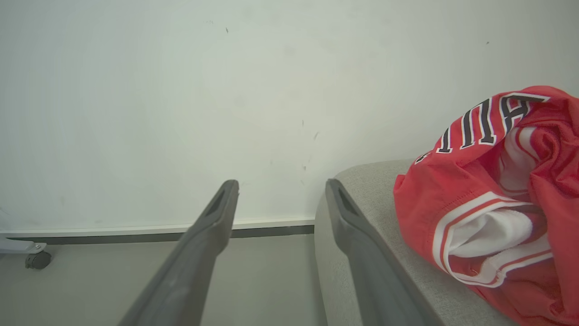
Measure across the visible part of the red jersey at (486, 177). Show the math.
True size ≈ 18.3 cm
Edges: (486, 99), (486, 300)
Size in the image = 300 − 99 = 201 px
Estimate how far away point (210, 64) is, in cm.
47.0
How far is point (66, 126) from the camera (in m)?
0.533
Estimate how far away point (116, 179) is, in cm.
60.7
